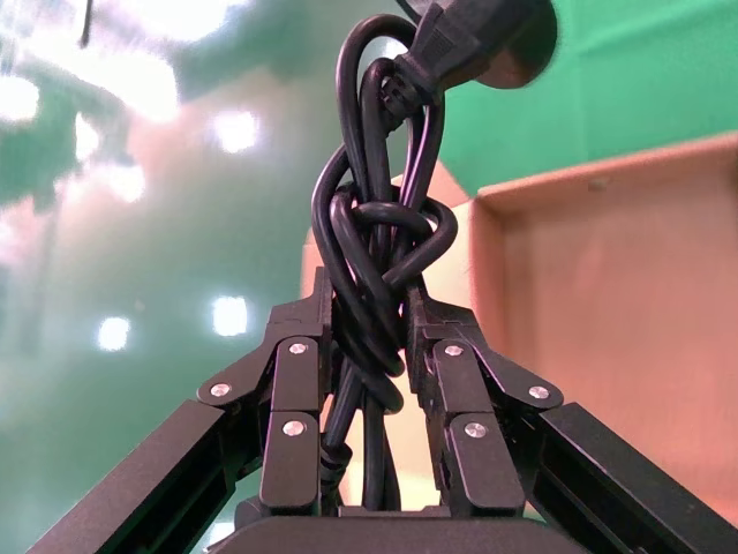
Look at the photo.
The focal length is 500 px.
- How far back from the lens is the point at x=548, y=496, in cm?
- 10.6 cm
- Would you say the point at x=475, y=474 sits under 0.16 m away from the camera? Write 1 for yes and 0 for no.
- 1
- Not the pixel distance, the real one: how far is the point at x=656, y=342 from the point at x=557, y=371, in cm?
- 7.1 cm
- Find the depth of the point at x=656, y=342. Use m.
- 0.366 m
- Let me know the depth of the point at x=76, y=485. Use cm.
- 70.1 cm
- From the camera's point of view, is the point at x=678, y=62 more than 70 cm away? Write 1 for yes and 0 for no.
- 0
